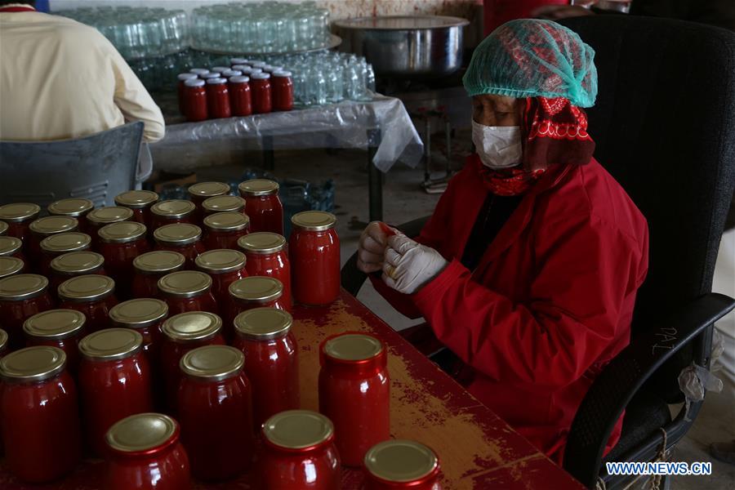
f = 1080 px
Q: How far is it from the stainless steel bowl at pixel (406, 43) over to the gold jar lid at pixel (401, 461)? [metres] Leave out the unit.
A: 3.14
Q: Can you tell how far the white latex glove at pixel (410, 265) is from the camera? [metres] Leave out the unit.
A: 1.85
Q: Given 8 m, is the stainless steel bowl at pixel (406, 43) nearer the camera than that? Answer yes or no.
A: yes
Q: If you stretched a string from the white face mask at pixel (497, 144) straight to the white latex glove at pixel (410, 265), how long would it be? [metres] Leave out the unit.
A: 0.27
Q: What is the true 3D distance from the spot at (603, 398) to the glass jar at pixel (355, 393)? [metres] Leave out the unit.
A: 0.48
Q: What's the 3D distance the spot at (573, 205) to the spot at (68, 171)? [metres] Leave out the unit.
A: 1.38
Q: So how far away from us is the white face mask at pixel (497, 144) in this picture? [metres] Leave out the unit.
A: 1.92
